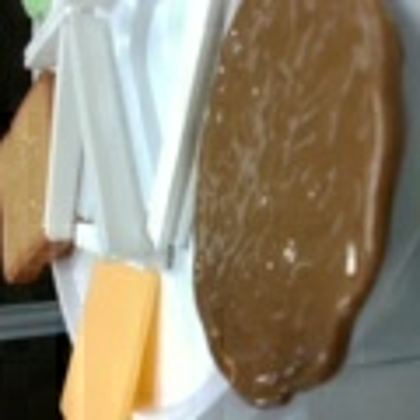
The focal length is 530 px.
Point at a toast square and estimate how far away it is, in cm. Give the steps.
Location: (22, 187)
Endpoints: (28, 93), (37, 275)
Size in the image = √((37 - 28)² + (275 - 93)²) = 182 px
Real size ≈ 8.8 cm
Depth = focal length · real size / size in the image = 530 · 8.8 / 182 = 25.6 cm
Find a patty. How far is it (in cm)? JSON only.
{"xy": [299, 201], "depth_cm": 7.1}
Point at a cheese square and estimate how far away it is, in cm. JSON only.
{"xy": [110, 341], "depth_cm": 17.1}
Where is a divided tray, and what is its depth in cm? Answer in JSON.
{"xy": [180, 131], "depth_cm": 11.7}
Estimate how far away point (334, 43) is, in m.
0.066
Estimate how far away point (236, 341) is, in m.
0.087
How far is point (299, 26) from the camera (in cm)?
7.6
